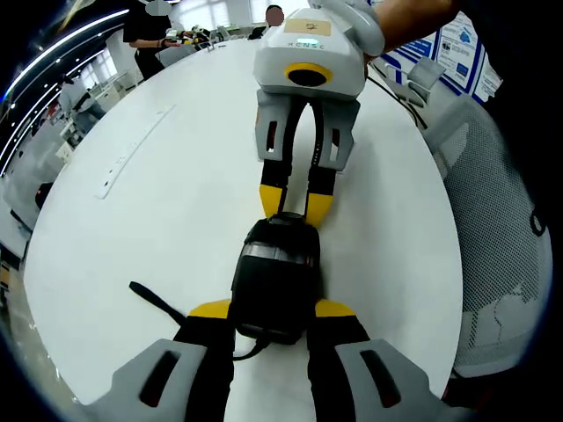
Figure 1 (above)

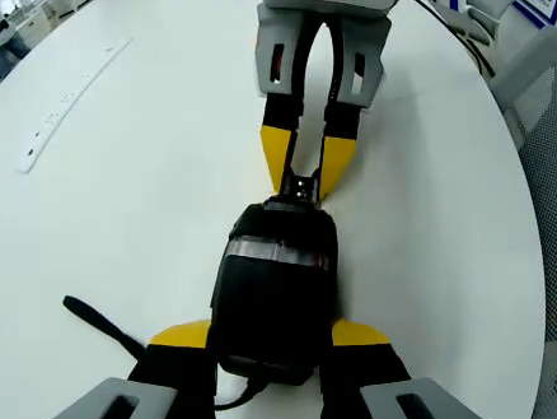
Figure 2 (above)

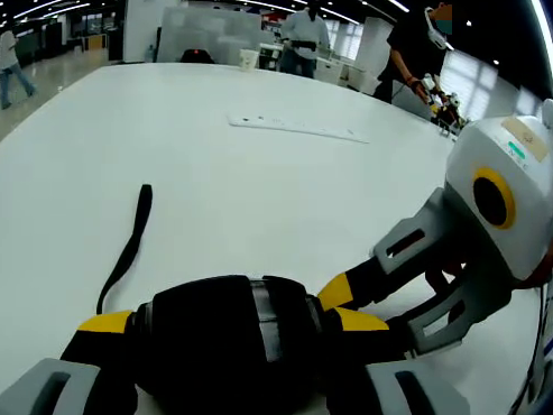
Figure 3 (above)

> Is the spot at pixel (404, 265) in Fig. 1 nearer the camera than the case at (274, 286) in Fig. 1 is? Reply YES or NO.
NO.
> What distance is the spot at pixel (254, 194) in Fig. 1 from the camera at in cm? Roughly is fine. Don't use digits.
Twenty-two centimetres.
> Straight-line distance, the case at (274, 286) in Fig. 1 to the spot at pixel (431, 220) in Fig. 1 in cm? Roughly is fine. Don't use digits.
Twenty-five centimetres.
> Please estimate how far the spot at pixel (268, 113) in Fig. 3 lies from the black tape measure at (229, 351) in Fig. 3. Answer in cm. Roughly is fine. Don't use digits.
Forty-seven centimetres.
